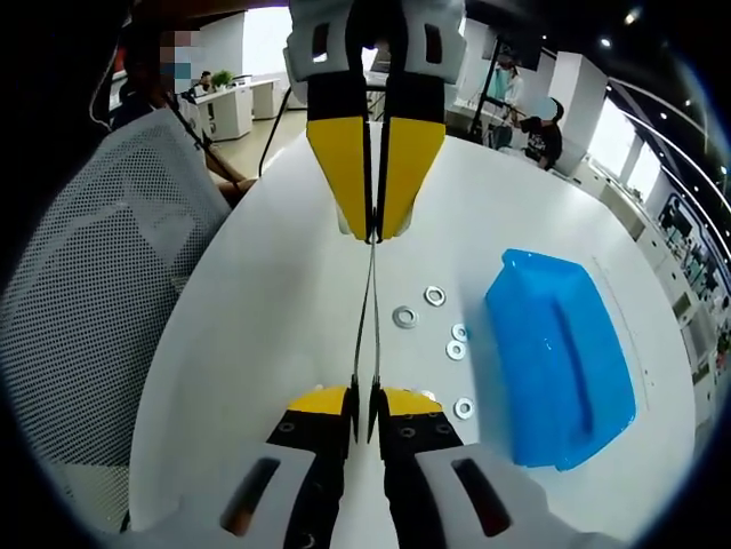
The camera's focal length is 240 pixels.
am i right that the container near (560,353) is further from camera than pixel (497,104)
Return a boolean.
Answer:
false
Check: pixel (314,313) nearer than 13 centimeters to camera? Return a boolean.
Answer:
false
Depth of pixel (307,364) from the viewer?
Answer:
0.148 meters
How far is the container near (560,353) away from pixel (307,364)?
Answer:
0.223 meters
